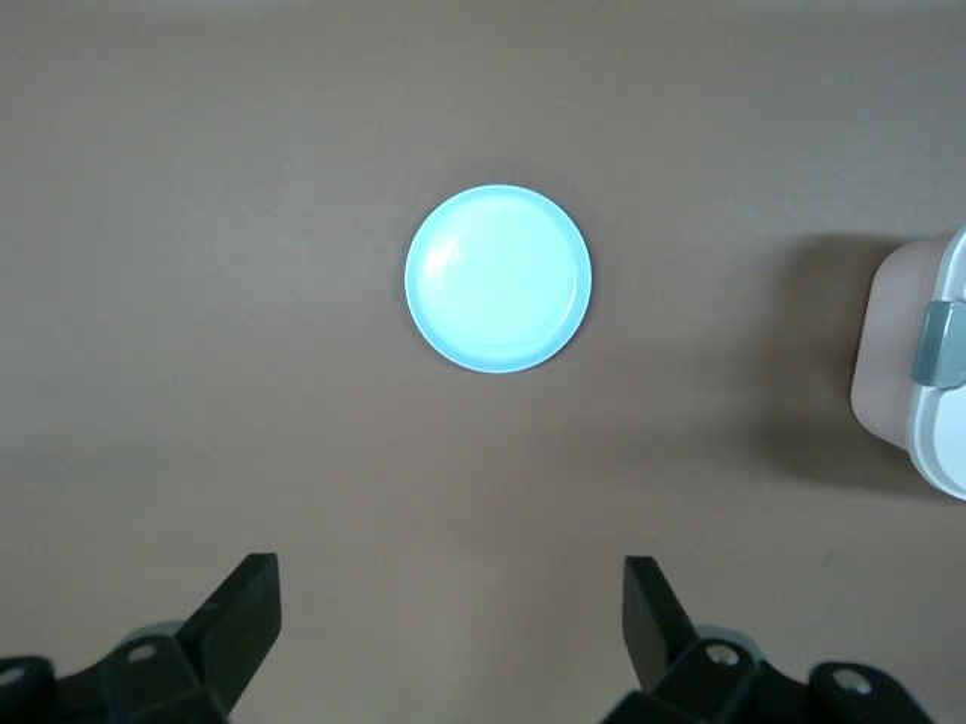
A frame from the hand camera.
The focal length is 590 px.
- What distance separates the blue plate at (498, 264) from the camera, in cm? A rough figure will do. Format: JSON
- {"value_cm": 59}
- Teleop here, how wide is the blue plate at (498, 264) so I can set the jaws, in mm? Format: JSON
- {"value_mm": 186}
